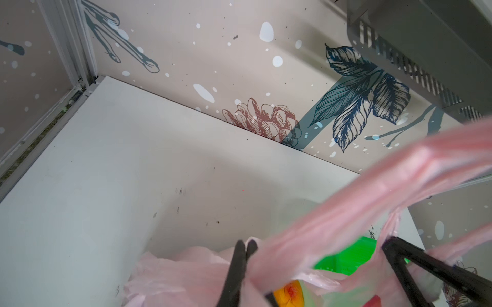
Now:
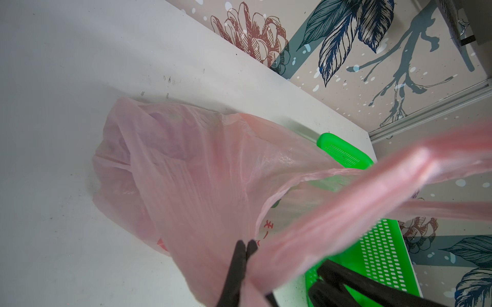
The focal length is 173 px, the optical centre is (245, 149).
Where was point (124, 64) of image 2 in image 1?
[141, 186]
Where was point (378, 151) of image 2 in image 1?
[417, 215]
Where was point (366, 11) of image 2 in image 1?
[378, 95]
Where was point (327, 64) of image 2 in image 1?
[342, 135]
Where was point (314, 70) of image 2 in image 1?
[329, 140]
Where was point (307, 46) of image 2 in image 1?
[318, 123]
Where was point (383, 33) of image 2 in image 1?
[401, 109]
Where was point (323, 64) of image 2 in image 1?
[338, 136]
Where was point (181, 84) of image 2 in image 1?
[192, 192]
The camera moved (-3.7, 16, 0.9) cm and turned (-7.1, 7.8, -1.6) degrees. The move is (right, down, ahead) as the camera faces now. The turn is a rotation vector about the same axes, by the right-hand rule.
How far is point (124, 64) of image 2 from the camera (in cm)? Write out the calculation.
Same point in image 1: (141, 186)
Lens distortion: small, but non-square pixels can throw off triangulation
Depth ≈ 30.1 cm
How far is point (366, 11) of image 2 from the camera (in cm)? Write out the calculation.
Same point in image 1: (378, 95)
Lens distortion: small, but non-square pixels can throw off triangulation
Depth ≈ 44.9 cm
